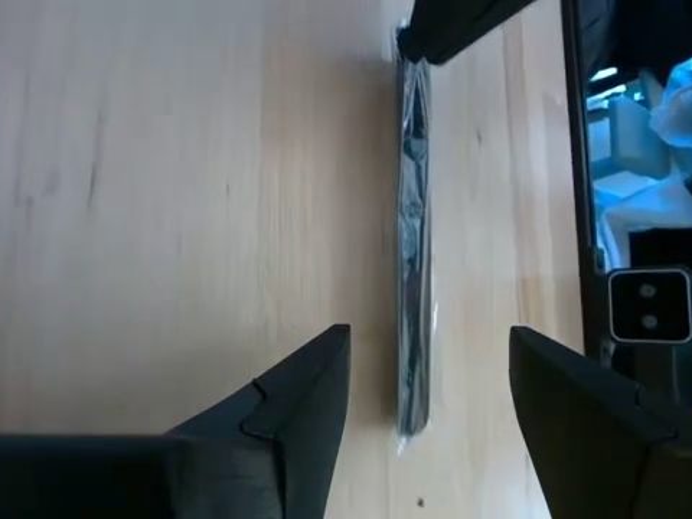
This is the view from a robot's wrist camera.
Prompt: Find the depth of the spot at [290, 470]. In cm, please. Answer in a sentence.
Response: I'd say 6.4 cm.

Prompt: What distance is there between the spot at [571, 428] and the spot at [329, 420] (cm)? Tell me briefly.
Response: Somewhere around 4.1 cm.

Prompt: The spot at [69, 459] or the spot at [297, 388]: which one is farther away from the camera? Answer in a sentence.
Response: The spot at [297, 388] is the more distant one.

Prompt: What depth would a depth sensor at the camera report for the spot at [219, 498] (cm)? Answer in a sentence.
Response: Its depth is about 4.4 cm.

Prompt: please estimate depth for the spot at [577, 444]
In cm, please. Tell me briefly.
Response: Close to 7.1 cm.

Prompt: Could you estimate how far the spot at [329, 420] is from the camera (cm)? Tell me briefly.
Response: 8.3 cm from the camera.

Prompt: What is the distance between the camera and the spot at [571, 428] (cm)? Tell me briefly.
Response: Approximately 7.3 cm.

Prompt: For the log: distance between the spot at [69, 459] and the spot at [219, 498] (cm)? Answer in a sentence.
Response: That's roughly 1.3 cm.

